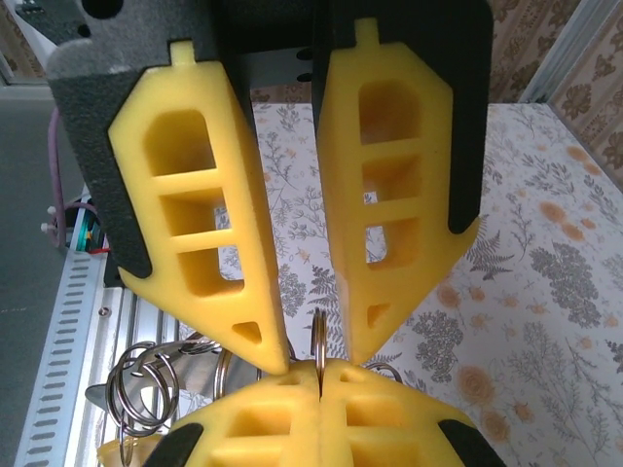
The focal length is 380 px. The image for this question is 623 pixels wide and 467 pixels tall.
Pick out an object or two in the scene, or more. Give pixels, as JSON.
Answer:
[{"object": "keyring", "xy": [317, 342]}]

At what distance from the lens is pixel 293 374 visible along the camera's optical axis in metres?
0.08

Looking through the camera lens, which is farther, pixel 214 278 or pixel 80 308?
pixel 80 308

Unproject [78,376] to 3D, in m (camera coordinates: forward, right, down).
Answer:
(0.370, -0.232, 0.141)

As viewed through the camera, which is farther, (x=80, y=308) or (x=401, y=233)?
(x=80, y=308)

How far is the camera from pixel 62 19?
71 millimetres

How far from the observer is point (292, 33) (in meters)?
0.08

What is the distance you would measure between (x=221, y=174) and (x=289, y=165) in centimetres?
52.0

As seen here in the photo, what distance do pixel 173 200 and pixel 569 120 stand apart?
3.012 feet

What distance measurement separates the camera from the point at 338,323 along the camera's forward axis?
43.5 cm

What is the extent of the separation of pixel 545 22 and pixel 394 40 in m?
0.86

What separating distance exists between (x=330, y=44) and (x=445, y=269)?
1.88 inches

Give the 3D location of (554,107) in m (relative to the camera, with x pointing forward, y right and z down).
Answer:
(0.793, 0.506, -0.265)

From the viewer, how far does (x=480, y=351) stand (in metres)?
0.43

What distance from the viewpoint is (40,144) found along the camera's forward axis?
1.788 ft

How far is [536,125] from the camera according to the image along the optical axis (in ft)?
2.37

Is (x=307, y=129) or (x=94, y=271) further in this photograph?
(x=307, y=129)

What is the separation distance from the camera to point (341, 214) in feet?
0.24
